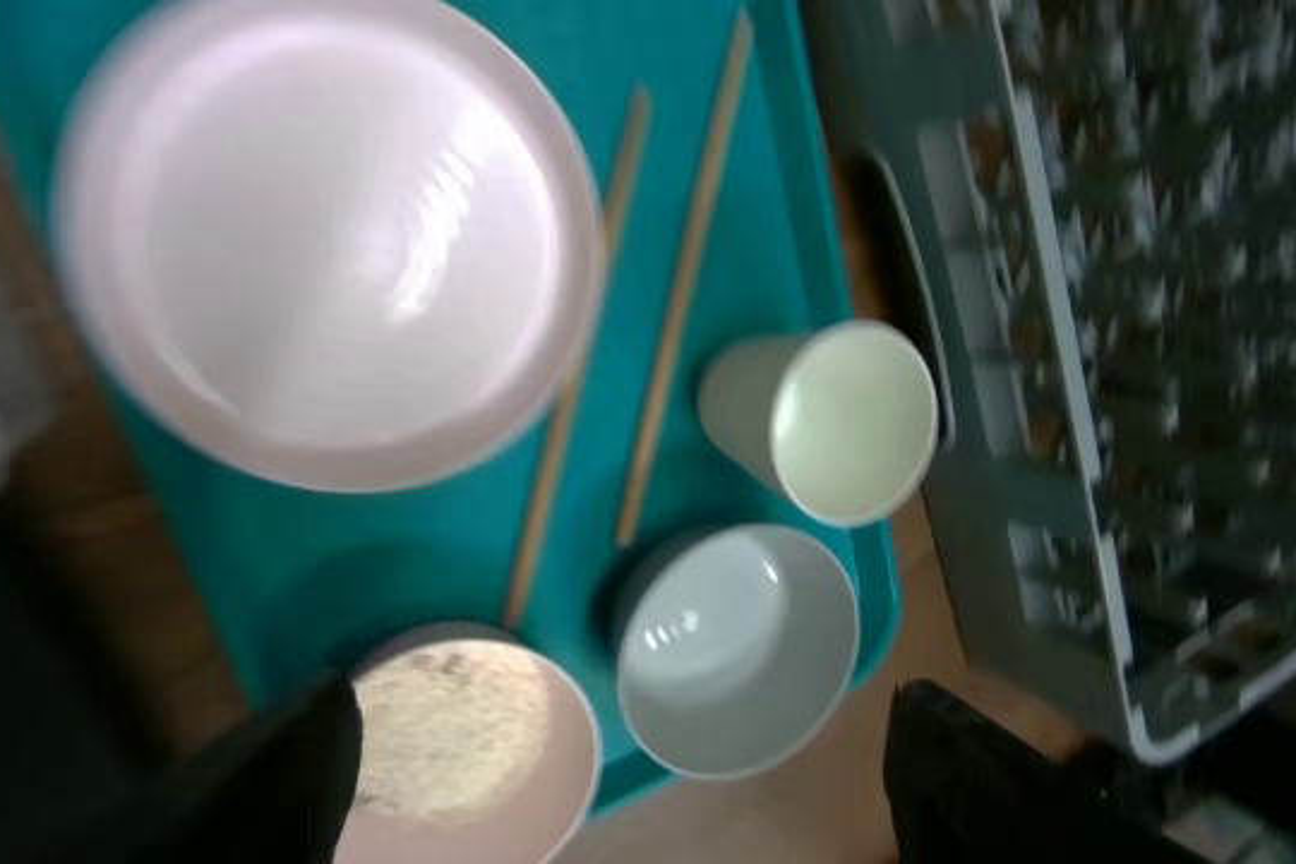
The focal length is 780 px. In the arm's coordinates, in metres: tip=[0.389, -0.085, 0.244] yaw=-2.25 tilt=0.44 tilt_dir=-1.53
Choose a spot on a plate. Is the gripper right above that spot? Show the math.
Plate: at (325, 229)
Going straight down, the gripper lands at: (425, 420)
Gap right in the image ≈ -0.035 m
Gap up in the image ≈ 0.076 m
Image right, in the arm's axes = (cos(yaw), sin(yaw)) = (cos(-2.25), sin(-2.25)) = (-0.628, -0.778)
Image up, in the arm's axes = (-sin(yaw), cos(yaw)) = (0.778, -0.628)
Move = gap right × image right + gap up × image up = -0.035 × (-0.628, -0.778) + 0.076 × (0.778, -0.628) = (0.081, -0.020) m
Target = tip + move = (0.389, -0.085) + (0.081, -0.020) = (0.470, -0.105) m
Length of the move = √(0.081² + (-0.020)²) = 0.083 m
Lined up (within 0.02 m)? 0.083 ≥ 0.02, so no
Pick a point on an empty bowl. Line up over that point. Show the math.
Empty bowl: at (742, 649)
Going straight down, the gripper lands at: (425, 420)
Gap right in the image ≈ 0.154 m
Gap up in the image ≈ -0.124 m
Image right, in the arm's axes = (cos(yaw), sin(yaw)) = (cos(-2.25), sin(-2.25)) = (-0.628, -0.778)
Image up, in the arm's axes = (-sin(yaw), cos(yaw)) = (0.778, -0.628)
Move = gap right × image right + gap up × image up = 0.154 × (-0.628, -0.778) + (-0.124) × (0.778, -0.628) = (-0.193, -0.042) m
Target = tip + move = (0.389, -0.085) + (-0.193, -0.042) = (0.196, -0.127) m
Length of the move = √((-0.193)² + (-0.042)²) = 0.198 m
Already lined up (within 0.02 m)? 0.198 ≥ 0.02, so no
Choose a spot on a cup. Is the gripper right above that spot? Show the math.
Cup: at (831, 421)
Going straight down, the gripper lands at: (425, 420)
Gap right in the image ≈ 0.148 m
Gap up in the image ≈ 0.005 m
Image right, in the arm's axes = (cos(yaw), sin(yaw)) = (cos(-2.25), sin(-2.25)) = (-0.628, -0.778)
Image up, in the arm's axes = (-sin(yaw), cos(yaw)) = (0.778, -0.628)
Move = gap right × image right + gap up × image up = 0.148 × (-0.628, -0.778) + 0.005 × (0.778, -0.628) = (-0.089, -0.118) m
Target = tip + move = (0.389, -0.085) + (-0.089, -0.118) = (0.300, -0.203) m
Length of the move = √((-0.089)² + (-0.118)²) = 0.148 m
Lined up (within 0.02 m)? 0.148 ≥ 0.02, so no
